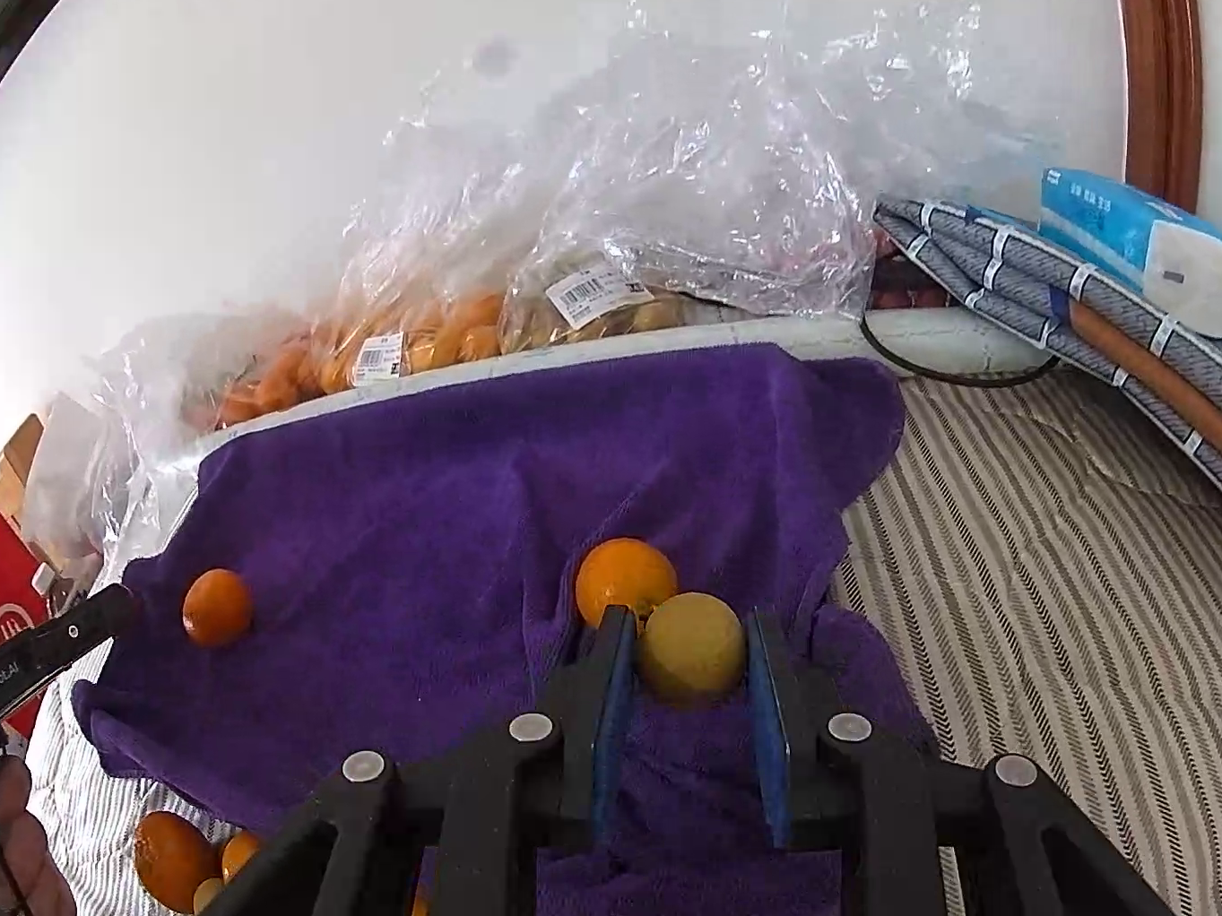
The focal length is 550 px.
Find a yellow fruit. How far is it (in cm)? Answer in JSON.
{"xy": [690, 647], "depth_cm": 10.6}
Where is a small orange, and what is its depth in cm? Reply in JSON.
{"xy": [626, 570], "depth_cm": 15.6}
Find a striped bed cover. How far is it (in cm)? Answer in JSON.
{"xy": [1070, 599], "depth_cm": 15.4}
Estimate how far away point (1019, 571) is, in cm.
16.8
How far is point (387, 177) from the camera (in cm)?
31.6
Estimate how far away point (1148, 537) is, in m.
0.162
